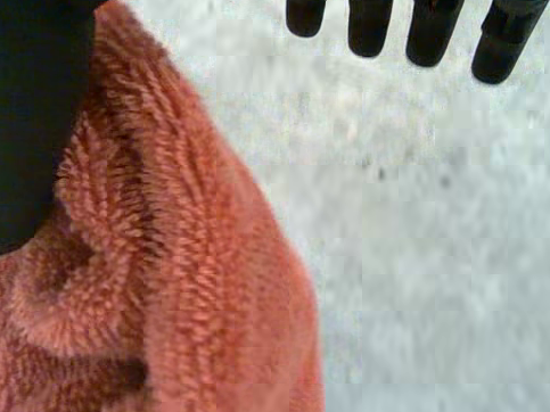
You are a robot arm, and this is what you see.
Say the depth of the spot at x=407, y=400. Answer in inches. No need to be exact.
20 in.

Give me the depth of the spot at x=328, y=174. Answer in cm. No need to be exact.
54 cm.

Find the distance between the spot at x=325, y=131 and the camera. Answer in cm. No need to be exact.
54 cm.

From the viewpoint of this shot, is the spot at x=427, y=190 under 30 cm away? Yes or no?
No.

